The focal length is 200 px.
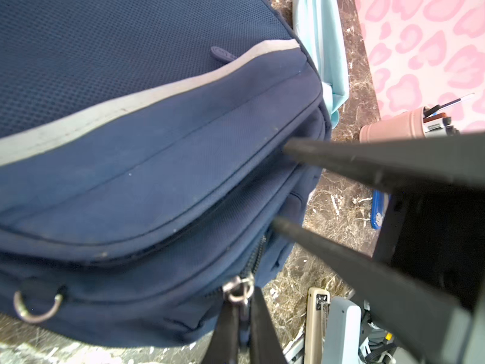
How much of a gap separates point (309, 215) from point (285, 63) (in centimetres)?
24.7

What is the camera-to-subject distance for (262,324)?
69mm

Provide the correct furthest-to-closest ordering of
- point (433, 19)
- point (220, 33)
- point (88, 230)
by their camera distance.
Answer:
point (433, 19) > point (220, 33) > point (88, 230)

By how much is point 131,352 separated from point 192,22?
26.4 cm

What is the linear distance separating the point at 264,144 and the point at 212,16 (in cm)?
10.8

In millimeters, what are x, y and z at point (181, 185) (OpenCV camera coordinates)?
(-25, 1, 84)

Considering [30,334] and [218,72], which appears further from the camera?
[30,334]

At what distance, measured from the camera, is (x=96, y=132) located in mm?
77

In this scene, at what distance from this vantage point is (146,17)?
119mm

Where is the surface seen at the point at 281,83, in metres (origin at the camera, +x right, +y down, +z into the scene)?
(0.029, -0.070, 0.153)

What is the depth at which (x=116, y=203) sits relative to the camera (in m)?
0.07

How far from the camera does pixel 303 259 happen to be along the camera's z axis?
0.33 meters

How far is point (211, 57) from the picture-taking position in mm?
135

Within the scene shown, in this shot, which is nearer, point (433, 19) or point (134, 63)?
point (134, 63)

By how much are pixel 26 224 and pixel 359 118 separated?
0.57m

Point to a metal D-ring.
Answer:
[37,307]

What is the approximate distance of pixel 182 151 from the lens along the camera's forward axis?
9.2 centimetres

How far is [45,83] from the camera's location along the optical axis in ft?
0.27
